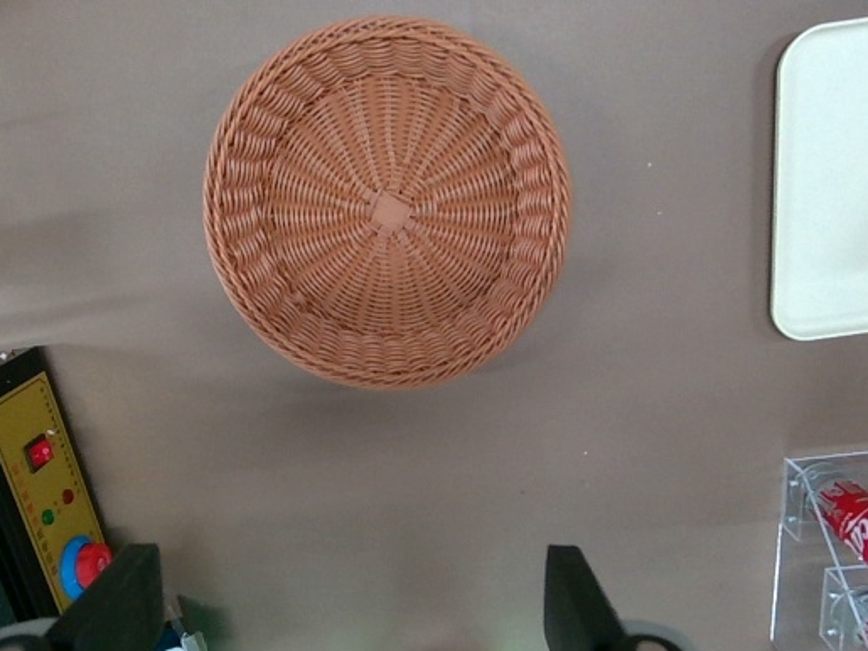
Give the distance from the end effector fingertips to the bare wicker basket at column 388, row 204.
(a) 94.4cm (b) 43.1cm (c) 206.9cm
(b)
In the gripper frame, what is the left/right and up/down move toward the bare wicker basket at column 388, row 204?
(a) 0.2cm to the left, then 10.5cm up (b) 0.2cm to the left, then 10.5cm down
(a)
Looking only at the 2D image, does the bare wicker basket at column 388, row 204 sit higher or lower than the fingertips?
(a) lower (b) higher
(b)
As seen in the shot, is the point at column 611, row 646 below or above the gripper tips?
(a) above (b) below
(b)
